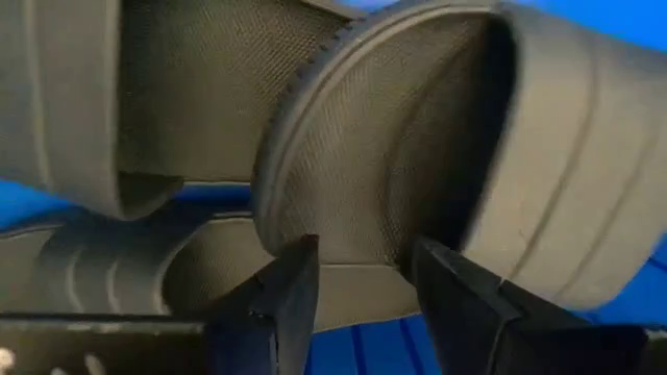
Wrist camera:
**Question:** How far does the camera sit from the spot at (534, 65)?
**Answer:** 9 centimeters

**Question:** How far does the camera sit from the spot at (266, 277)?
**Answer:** 7 centimeters

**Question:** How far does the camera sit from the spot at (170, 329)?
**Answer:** 3 centimeters

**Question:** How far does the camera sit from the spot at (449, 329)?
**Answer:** 8 centimeters

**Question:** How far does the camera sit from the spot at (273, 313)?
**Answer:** 6 centimeters

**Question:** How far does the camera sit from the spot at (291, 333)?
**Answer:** 7 centimeters

